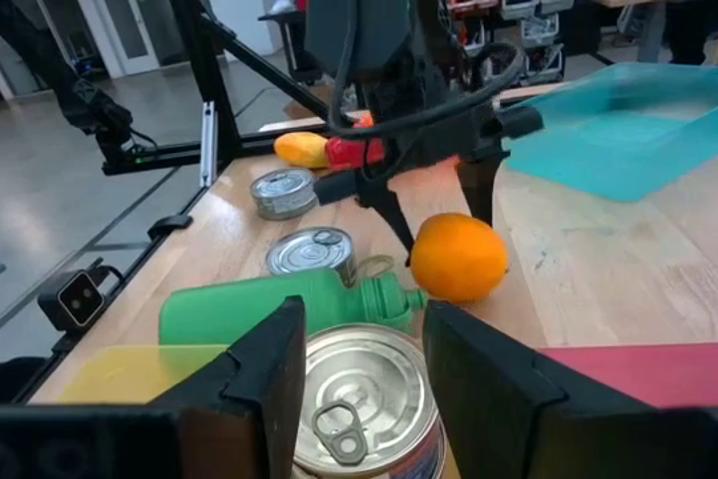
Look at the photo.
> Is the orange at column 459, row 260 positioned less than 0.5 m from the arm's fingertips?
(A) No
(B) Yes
(B)
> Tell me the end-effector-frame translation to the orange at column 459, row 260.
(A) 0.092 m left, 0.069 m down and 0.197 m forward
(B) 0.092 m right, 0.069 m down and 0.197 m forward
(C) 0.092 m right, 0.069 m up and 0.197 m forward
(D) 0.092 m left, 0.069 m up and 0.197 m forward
(B)
